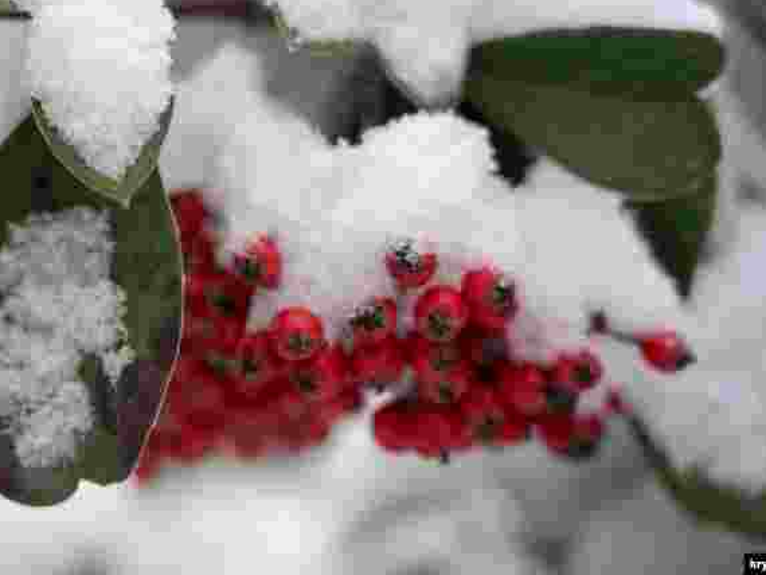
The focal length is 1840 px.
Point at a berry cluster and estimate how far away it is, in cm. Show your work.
Pixel: (376, 356)
Edge pixels: (183, 348), (679, 368)
Apparent size = sqrt((679 - 183)**2 + (368 - 348)**2) = 496 px
Actual size ~ 6.7 cm
Depth = focal length * actual size / apparent size = 1840 * 6.7 / 496 = 24.9 cm
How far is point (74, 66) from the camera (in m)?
0.21
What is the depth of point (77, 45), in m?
0.21
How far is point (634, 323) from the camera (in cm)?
25.3
